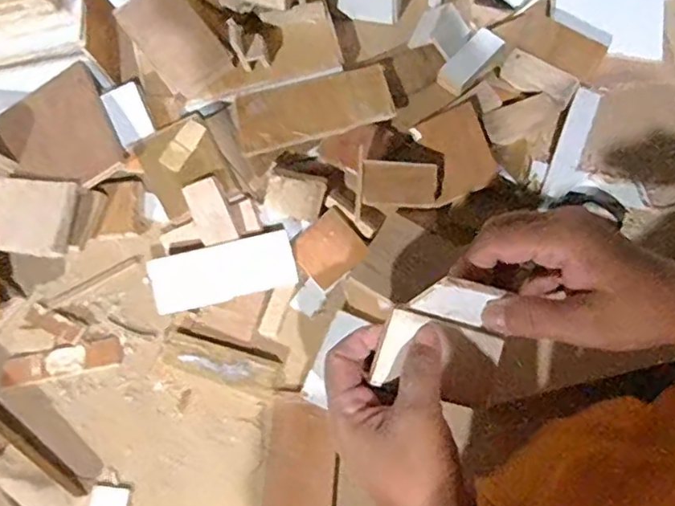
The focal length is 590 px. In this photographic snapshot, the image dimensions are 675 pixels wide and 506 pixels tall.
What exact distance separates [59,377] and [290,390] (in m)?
0.183

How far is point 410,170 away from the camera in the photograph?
470 millimetres

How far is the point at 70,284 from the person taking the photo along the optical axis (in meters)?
0.518

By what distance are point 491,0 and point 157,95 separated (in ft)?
1.028

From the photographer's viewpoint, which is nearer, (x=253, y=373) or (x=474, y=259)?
(x=474, y=259)

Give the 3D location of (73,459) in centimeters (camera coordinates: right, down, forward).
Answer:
(-19.7, 15.5, 48.6)

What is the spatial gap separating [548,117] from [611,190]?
8.2 cm

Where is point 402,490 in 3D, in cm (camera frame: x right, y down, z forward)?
(3.6, 12.4, 31.4)

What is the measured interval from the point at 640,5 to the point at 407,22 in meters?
0.217

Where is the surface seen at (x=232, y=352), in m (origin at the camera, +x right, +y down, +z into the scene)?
(-0.078, 0.076, 0.473)

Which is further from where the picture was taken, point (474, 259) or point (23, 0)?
point (23, 0)

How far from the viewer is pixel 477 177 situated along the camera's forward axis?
0.469 metres

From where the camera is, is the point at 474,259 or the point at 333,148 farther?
the point at 333,148

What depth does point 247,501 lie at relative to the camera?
1.511 ft

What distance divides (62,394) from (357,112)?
32.4 centimetres

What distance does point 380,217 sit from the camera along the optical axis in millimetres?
487

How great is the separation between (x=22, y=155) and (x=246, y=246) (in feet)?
0.642

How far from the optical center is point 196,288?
19.28 inches

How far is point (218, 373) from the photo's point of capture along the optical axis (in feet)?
1.538

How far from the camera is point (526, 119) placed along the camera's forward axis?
0.485 m

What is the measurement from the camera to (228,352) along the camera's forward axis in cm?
47.3
